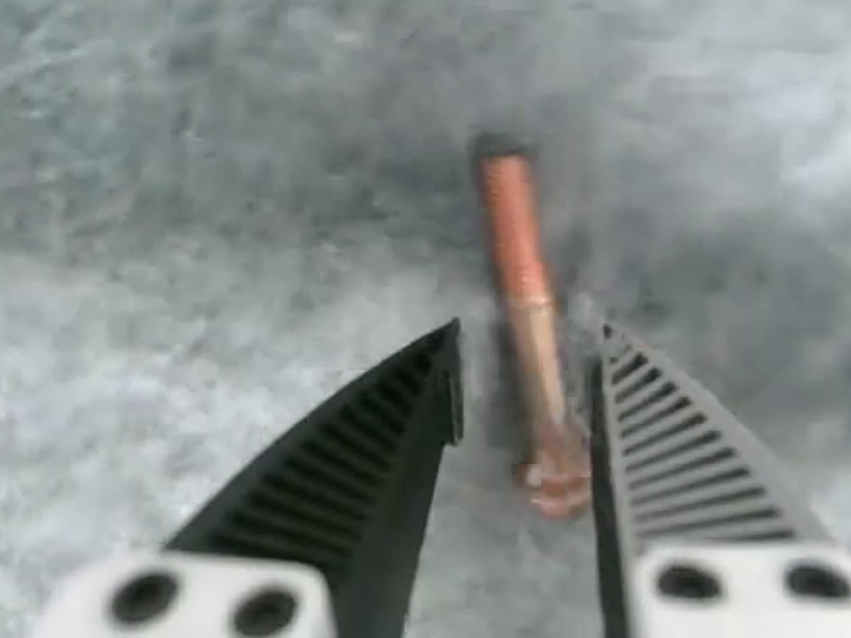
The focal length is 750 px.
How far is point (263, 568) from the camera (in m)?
0.075
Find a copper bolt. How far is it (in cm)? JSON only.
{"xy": [557, 478], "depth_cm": 15.6}
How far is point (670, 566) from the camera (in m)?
0.078
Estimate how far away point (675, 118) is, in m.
0.144
